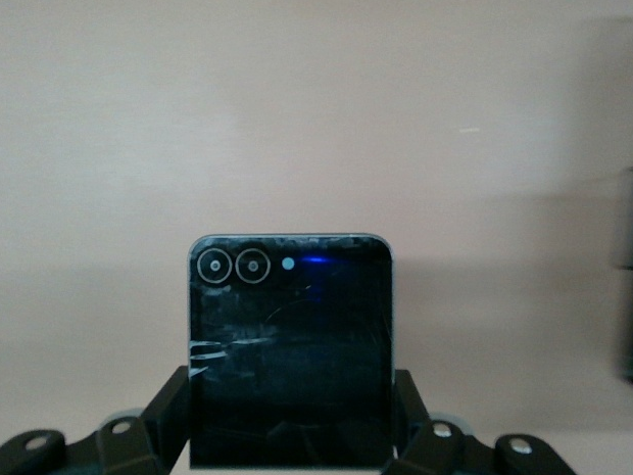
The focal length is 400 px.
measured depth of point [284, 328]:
0.136 m
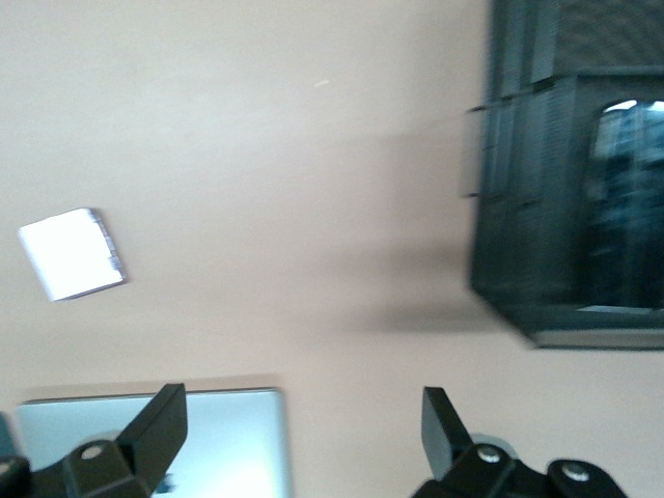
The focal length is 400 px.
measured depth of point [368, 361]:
0.466 m
